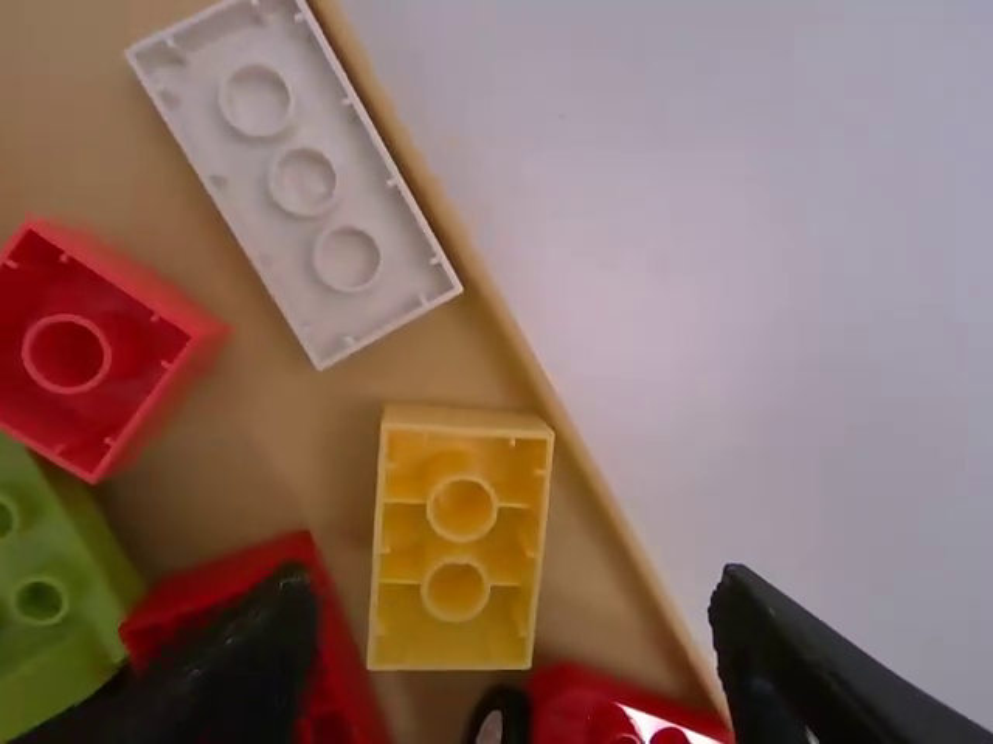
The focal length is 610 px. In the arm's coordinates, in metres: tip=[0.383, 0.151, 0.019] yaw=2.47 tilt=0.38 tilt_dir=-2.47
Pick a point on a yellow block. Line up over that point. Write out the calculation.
Yellow block: pixel (458, 537)
Spot straight below the gripper: (503, 550)
Offset right in the image ≈ -0.009 m
Offset up in the image ≈ 0.005 m
Image right, in the arm's axes = (cos(yaw), sin(yaw)) = (cos(2.47), sin(2.47)) = (-0.783, 0.622)
Image up, in the arm's axes = (-sin(yaw), cos(yaw)) = (-0.622, -0.783)
Move = offset right × image right + offset up × image up = -0.009 × (-0.783, 0.622) + 0.005 × (-0.622, -0.783) = (0.004, -0.010) m
Target = tip + move = (0.383, 0.151) + (0.004, -0.010) = (0.387, 0.141) m
Length of the move = √(0.004² + (-0.010)²) = 0.011 m
Lined up before moving (within 0.02 m)? 0.011 < 0.02, so yes
